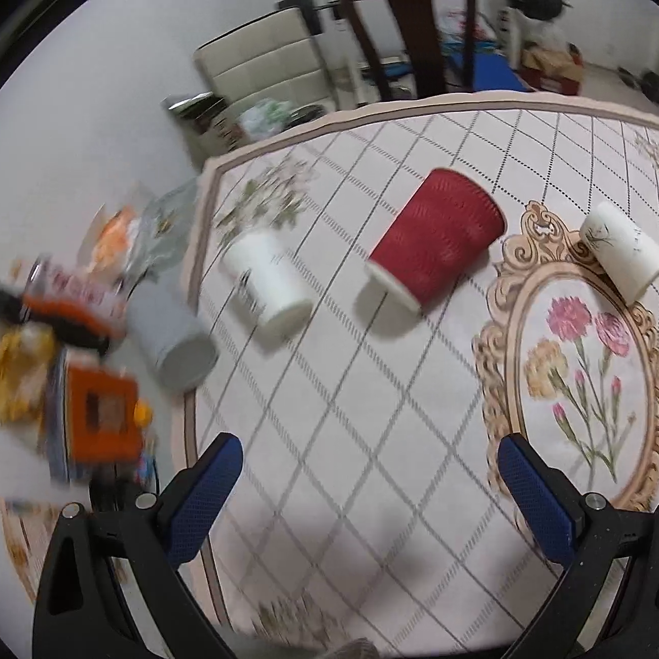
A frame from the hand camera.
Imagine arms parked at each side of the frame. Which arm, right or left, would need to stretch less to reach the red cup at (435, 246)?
right
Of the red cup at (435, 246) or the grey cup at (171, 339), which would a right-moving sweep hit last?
the red cup
